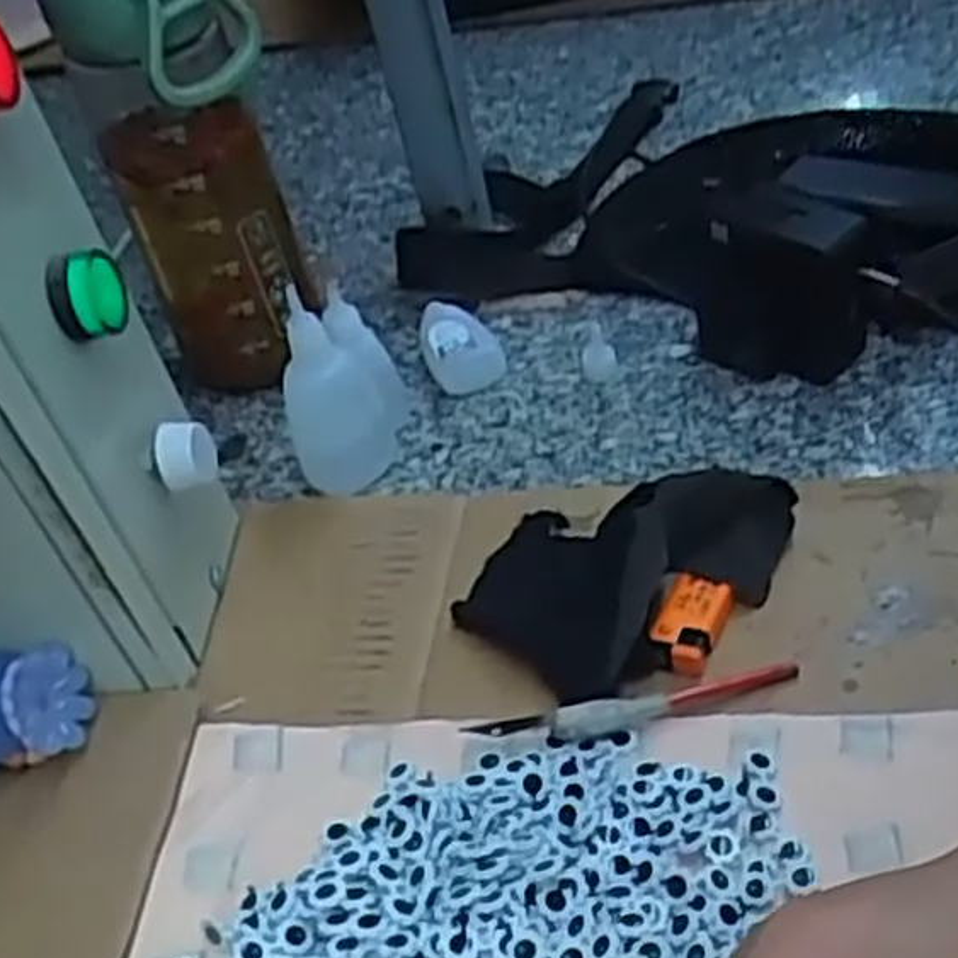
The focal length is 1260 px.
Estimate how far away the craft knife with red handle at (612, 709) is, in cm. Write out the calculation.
Edge pixels: (481, 735), (800, 671)
Real size ≈ 11.6 cm
Apparent size = √((800 - 481)² + (735 - 671)²) = 325 px
Depth = focal length · real size / apparent size = 1260 · 11.6 / 325 = 45.0 cm
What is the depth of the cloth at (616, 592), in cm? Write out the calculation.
Edge pixels: (499, 650), (782, 478)
Real size ≈ 12.7 cm
Apparent size = √((782 - 499)² + (650 - 478)²) = 331 px
Depth = focal length · real size / apparent size = 1260 · 12.7 / 331 = 48.3 cm
